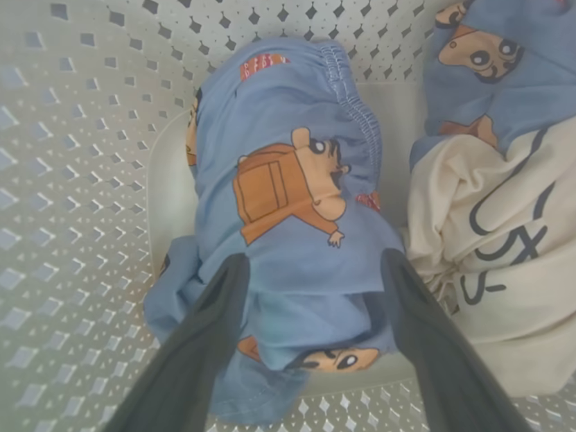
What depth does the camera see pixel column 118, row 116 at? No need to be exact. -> around 0.15 meters
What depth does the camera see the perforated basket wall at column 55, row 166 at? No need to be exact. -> around 0.13 meters
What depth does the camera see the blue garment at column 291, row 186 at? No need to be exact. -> around 0.13 meters
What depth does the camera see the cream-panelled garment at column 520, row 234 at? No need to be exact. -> around 0.13 meters
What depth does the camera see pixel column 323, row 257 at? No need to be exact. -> around 0.13 meters
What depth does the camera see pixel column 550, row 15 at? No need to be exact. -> around 0.12 meters
